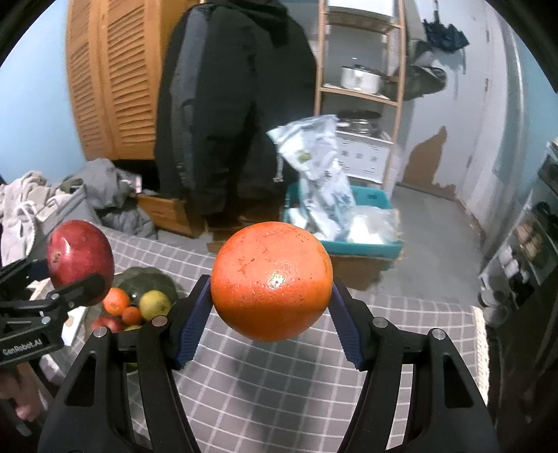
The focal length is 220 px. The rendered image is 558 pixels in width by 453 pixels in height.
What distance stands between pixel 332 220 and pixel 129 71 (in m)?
0.925

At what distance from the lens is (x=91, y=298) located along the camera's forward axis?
0.115 m

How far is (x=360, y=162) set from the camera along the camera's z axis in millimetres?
701

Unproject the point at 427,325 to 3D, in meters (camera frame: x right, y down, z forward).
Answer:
(0.326, 0.206, 0.320)

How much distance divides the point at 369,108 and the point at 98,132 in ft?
4.371

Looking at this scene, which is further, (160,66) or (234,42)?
(160,66)

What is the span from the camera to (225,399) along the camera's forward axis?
249mm

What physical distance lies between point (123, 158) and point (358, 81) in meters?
1.048

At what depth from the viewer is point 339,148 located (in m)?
0.691

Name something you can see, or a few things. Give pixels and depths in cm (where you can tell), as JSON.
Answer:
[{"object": "bowl", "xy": [145, 277], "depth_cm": 41.2}, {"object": "apple", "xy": [80, 253]}]

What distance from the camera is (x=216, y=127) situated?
519 mm

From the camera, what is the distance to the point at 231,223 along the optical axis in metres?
0.954

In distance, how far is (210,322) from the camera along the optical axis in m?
0.346

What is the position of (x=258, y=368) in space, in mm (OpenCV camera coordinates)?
(-18, 237, 299)

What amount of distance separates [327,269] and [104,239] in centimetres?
17.2

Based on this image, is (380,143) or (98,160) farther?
(98,160)

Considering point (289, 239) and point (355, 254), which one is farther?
point (355, 254)

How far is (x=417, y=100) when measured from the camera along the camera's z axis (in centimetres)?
103.7
